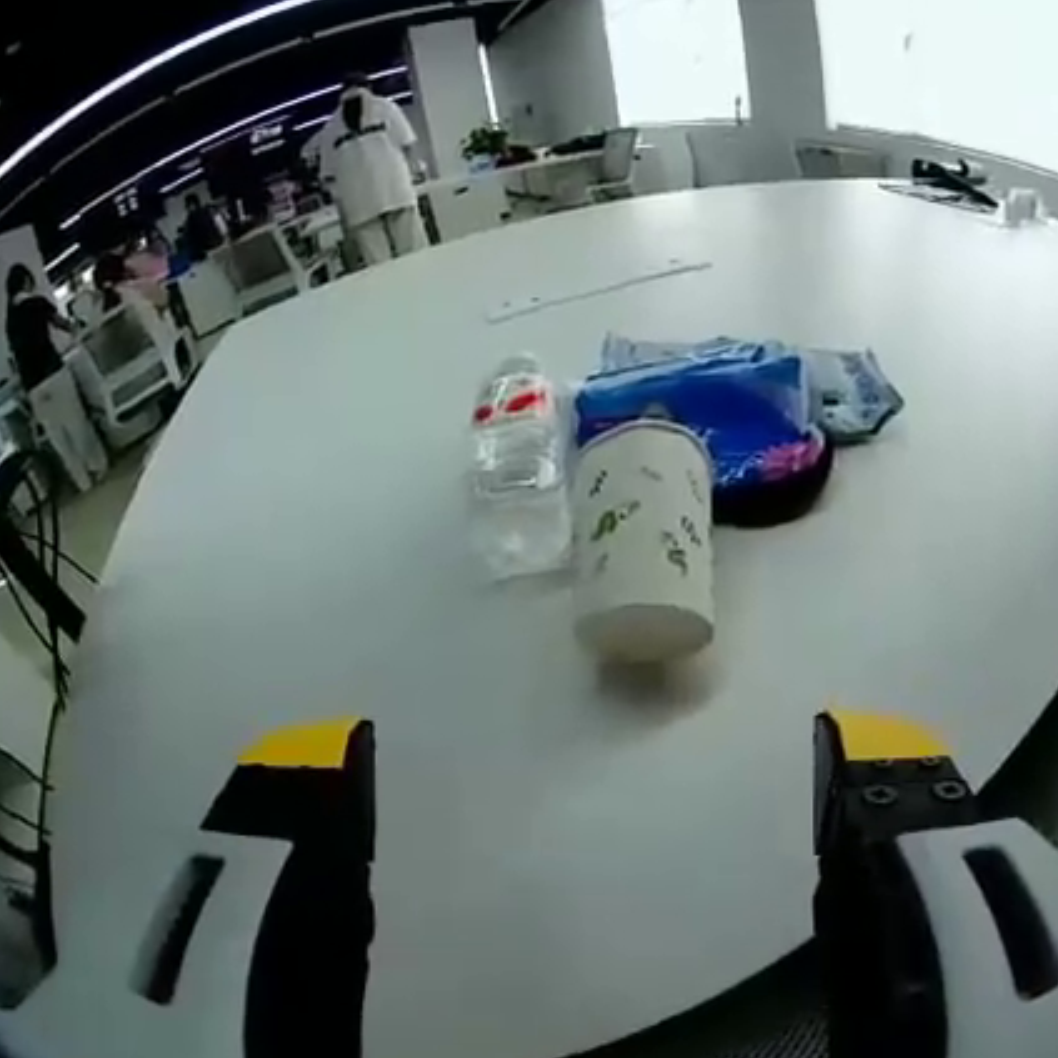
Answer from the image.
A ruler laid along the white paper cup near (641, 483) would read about 10 centimetres.
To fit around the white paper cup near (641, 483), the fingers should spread 5 centimetres.
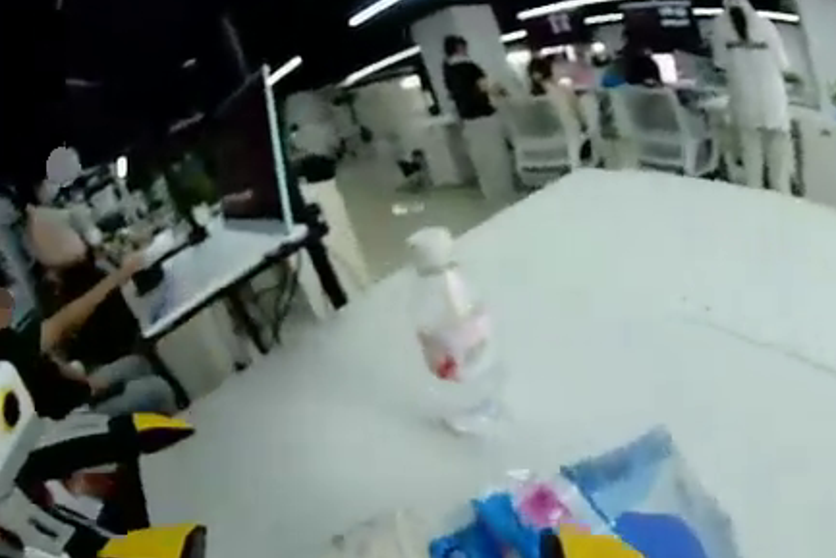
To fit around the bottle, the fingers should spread 6 centimetres.
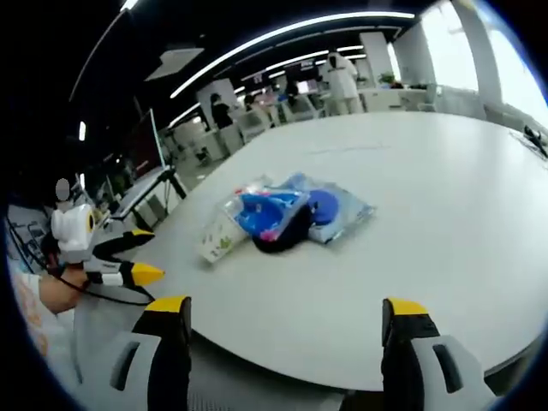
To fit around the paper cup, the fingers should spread 6 centimetres.
